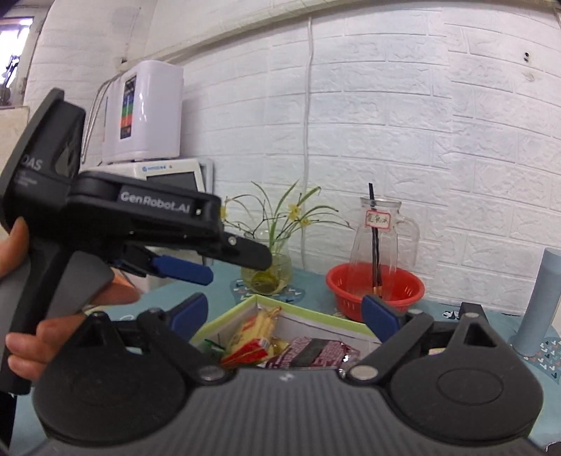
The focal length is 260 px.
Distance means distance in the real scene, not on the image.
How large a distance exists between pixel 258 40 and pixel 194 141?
372 mm

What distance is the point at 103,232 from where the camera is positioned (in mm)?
119

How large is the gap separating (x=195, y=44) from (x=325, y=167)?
59.9 cm

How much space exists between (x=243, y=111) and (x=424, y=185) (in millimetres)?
497

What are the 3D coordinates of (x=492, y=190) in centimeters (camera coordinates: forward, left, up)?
(40.3, -41.0, 8.6)

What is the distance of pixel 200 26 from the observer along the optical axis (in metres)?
0.657

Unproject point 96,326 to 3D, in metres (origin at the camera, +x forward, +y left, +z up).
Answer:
(0.067, 0.066, -0.032)

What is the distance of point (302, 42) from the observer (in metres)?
0.527

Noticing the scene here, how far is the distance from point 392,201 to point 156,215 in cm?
40.5

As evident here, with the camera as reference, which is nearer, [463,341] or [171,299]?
[463,341]

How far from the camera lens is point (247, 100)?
63.8 centimetres

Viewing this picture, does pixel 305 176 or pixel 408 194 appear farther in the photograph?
pixel 305 176

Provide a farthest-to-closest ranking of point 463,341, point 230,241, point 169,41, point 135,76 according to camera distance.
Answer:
point 169,41 > point 135,76 > point 230,241 > point 463,341

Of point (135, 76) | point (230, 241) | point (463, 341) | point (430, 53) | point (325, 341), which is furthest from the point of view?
point (135, 76)

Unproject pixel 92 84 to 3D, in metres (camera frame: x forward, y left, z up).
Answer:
(0.688, 0.790, 0.598)

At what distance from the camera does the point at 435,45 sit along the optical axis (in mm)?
384

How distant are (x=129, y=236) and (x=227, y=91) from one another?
681 millimetres

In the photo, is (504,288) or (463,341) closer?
(463,341)

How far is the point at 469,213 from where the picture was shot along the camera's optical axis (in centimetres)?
43.9

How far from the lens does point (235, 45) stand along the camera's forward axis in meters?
0.617

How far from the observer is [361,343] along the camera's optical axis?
0.283 meters

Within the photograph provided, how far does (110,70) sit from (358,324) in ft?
4.030

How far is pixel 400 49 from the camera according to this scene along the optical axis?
426mm
